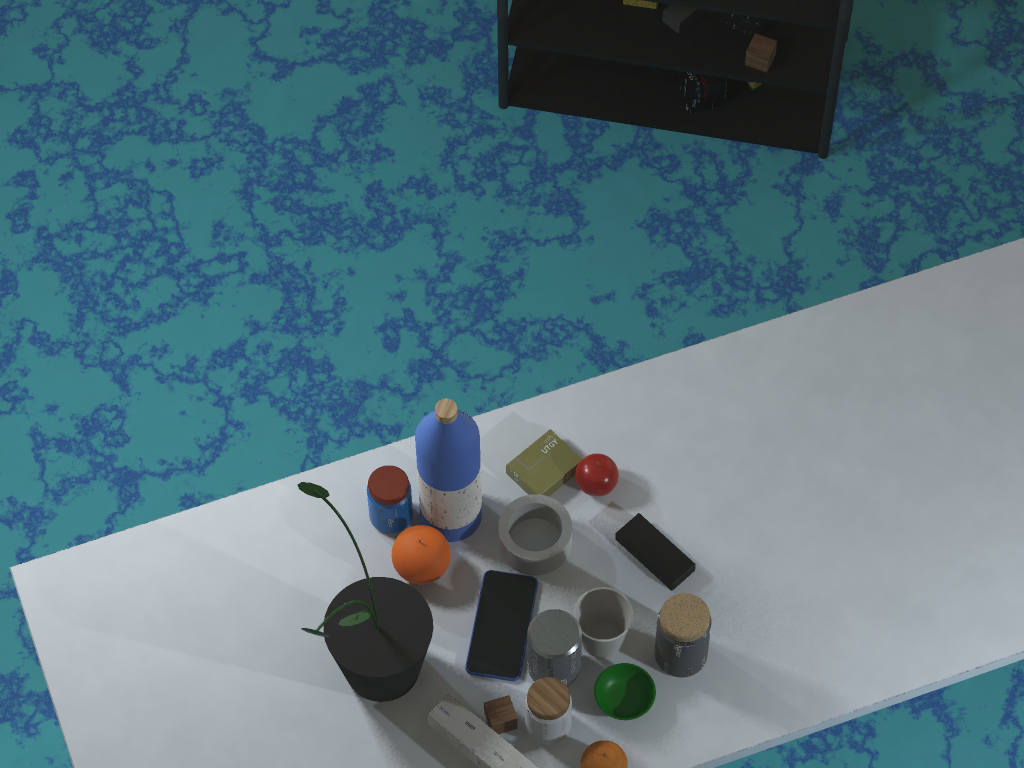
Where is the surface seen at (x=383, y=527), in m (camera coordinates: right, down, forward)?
(-0.181, 0.203, 4.280)

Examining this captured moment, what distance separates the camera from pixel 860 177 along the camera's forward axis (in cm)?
543.7

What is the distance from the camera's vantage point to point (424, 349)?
5266mm

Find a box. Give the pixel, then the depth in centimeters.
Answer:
(544,465), 432.1 centimeters

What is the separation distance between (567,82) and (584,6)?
0.193m

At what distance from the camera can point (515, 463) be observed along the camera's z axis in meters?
4.323

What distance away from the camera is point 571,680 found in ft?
13.684

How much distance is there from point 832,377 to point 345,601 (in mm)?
822

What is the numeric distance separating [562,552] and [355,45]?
1.636 metres

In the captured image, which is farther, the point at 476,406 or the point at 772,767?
the point at 476,406

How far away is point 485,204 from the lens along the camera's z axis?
17.757 ft

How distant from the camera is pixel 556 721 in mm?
4073

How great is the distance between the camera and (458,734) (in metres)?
4.112

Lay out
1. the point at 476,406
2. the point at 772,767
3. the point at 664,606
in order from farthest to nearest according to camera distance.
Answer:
the point at 476,406 → the point at 772,767 → the point at 664,606

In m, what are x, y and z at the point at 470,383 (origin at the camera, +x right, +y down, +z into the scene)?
(-0.072, -0.001, 5.232)

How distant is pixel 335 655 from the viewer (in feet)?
13.324

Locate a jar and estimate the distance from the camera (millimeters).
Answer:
[389, 499], 4213 millimeters

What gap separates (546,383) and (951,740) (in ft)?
3.053

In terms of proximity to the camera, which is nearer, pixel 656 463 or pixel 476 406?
pixel 656 463
